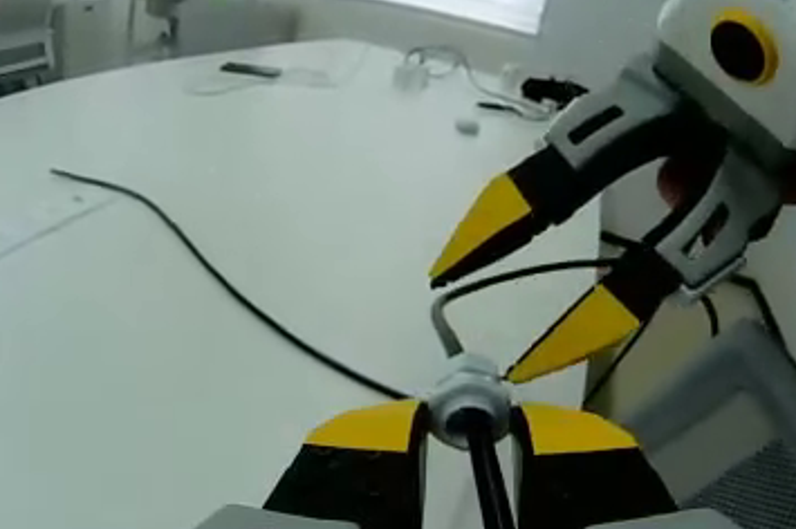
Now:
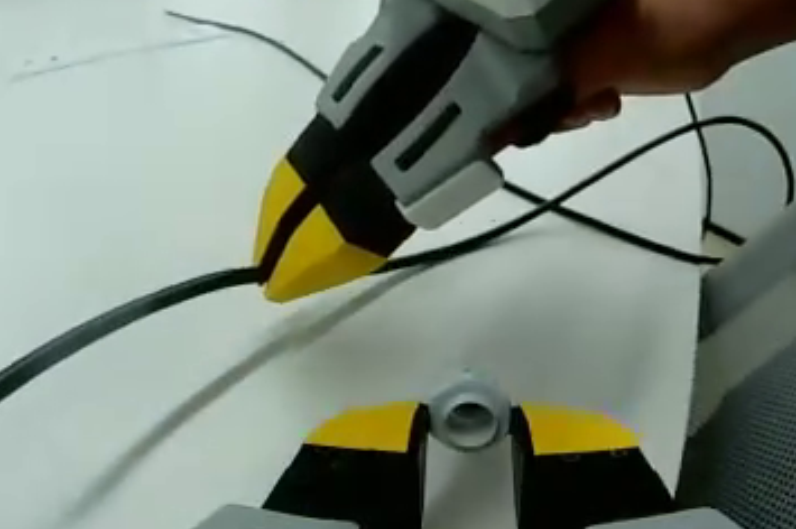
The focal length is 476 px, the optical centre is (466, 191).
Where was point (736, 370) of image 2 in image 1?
out of view
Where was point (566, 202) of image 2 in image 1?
hidden
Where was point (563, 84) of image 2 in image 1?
moved
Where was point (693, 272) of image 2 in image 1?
hidden
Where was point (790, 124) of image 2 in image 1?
hidden
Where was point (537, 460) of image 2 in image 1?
on the gripper
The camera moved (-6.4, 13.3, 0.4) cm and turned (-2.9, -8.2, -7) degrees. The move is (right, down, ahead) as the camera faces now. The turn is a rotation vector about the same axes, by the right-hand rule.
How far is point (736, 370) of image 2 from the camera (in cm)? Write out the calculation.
Same point in image 1: out of view, so can't triangulate
Estimated depth ≈ 25.1 cm
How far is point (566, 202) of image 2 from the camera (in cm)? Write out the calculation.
Same point in image 1: hidden, so can't triangulate
Estimated depth ≈ 37.1 cm
